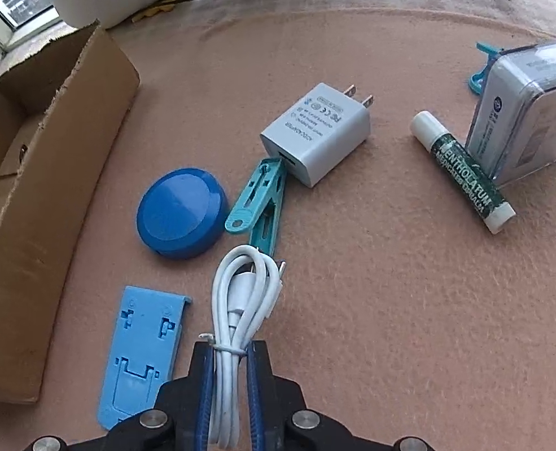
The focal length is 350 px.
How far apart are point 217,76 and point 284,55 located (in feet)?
0.165

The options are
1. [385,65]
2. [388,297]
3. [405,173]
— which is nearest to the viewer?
[388,297]

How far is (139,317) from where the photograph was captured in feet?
0.519

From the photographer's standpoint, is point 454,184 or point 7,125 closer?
point 454,184

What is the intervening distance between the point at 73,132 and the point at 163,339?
13.5cm

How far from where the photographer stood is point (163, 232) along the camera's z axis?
0.557 ft

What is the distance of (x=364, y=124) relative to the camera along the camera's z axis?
0.170 meters

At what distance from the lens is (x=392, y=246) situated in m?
0.156

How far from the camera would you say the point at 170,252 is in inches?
6.60

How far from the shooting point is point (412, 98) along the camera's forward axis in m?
0.191

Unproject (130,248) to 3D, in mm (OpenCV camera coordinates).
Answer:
(-84, 12, 186)

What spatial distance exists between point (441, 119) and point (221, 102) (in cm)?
13.9

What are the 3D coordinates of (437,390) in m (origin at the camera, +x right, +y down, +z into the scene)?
(0.069, 0.066, 0.123)

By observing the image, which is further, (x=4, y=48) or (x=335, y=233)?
(x=4, y=48)

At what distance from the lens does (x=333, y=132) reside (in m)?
0.163

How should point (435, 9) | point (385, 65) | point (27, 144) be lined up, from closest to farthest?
point (385, 65), point (435, 9), point (27, 144)

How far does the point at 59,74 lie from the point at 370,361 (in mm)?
318

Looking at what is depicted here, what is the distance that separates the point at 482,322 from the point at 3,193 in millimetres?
363

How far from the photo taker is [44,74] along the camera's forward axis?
242 millimetres

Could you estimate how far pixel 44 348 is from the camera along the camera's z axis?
160 millimetres

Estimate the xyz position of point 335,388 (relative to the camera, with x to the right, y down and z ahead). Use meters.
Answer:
(0.026, 0.067, 0.134)

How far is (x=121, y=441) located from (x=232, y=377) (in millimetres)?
50

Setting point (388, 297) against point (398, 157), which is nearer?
point (388, 297)
